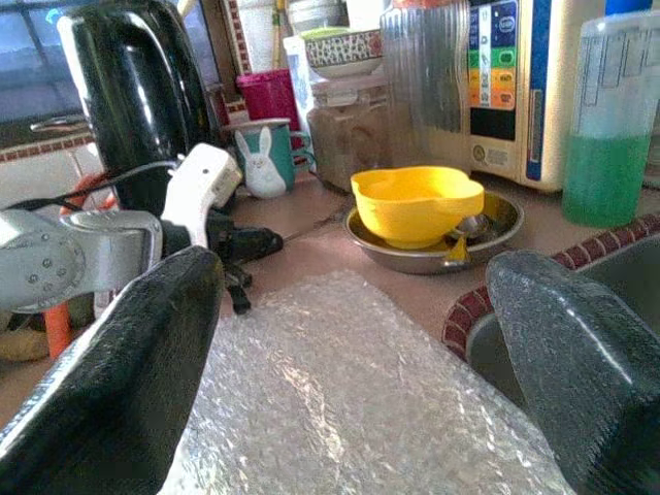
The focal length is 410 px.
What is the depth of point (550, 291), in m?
0.07
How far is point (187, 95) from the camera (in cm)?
43.1
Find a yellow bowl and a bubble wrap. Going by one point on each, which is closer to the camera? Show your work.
Yellow bowl: pixel (410, 205), depth ≈ 35.8 cm
Bubble wrap: pixel (328, 396), depth ≈ 22.9 cm
Comparison: 22.9 < 35.8
Answer: bubble wrap
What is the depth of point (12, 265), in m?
0.25
